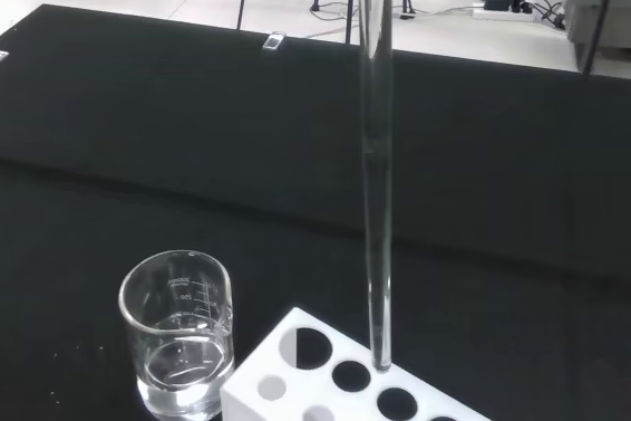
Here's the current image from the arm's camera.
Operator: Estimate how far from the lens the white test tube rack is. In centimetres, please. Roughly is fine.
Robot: 37 cm.
